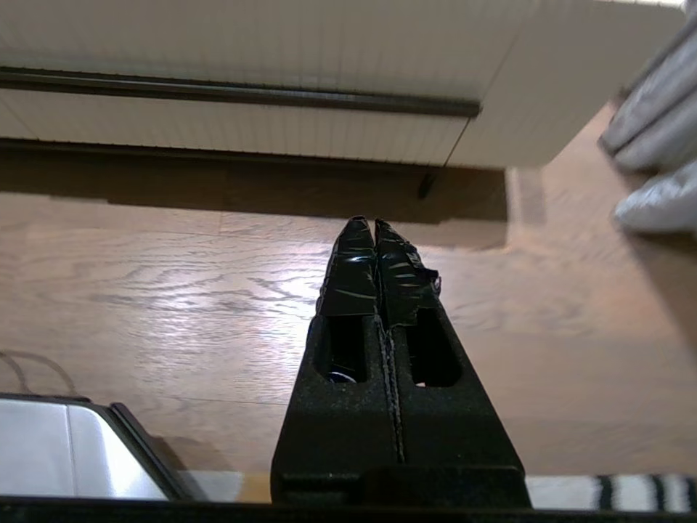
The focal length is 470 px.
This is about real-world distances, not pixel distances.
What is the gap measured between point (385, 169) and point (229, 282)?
334 millimetres

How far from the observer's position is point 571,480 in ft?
2.25

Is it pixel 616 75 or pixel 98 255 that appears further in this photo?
pixel 98 255

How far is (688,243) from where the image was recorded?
0.84m

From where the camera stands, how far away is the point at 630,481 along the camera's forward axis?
693 mm

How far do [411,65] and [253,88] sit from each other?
183mm

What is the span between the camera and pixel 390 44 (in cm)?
48.1

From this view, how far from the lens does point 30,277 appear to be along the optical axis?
0.72 metres

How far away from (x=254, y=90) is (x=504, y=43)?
0.28 m

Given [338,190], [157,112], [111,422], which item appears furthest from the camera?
[338,190]

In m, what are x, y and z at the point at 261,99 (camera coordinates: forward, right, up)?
(0.551, -0.104, 0.193)

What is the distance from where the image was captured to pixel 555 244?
814mm

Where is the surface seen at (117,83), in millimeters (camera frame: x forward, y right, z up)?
(523, -266, 205)

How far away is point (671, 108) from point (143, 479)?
35.63 inches

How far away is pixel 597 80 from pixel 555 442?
1.652 feet

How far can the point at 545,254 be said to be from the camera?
2.647ft

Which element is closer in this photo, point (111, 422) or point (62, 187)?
point (111, 422)

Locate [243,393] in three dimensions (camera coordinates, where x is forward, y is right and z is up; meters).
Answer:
(0.693, -0.158, -0.198)

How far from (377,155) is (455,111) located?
15.5 centimetres

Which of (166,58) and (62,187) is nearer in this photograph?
(166,58)

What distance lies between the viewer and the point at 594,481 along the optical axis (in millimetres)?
689

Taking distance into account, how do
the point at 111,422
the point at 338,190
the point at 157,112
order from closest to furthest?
the point at 111,422 → the point at 157,112 → the point at 338,190

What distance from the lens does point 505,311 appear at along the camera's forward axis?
30.25 inches
